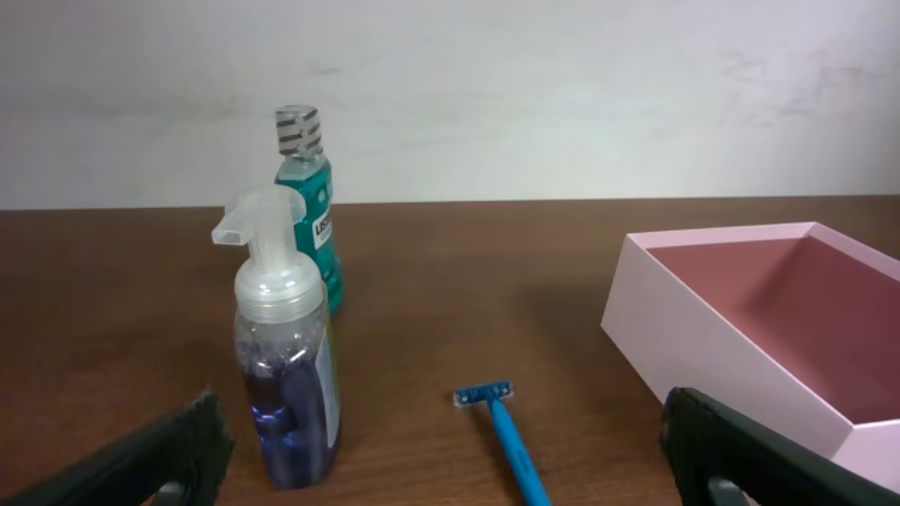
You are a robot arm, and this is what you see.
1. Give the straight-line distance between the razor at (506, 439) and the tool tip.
0.205 m
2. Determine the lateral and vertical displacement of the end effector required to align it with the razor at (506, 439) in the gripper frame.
0.035 m to the right / 0.154 m down
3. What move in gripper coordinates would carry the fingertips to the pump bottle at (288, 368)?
0.078 m to the left / 0.074 m down / 0.101 m forward
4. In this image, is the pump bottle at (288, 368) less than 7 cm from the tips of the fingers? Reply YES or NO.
NO
